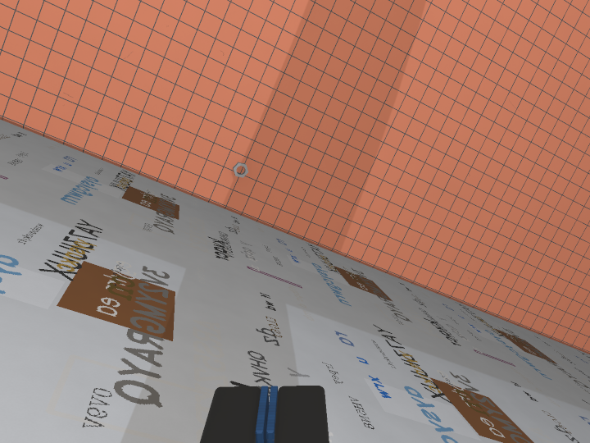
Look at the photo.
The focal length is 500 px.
Say the move that gets the fingers lined up with the nut.
0.032 metres left, 0.040 metres up.
Say the move that gets the fingers lined up with the point at (115, 422).
0.082 metres left, 0.064 metres down.
Say the move that gets the fingers lined up with the point at (319, 120).
0.023 metres right, 0.077 metres up.
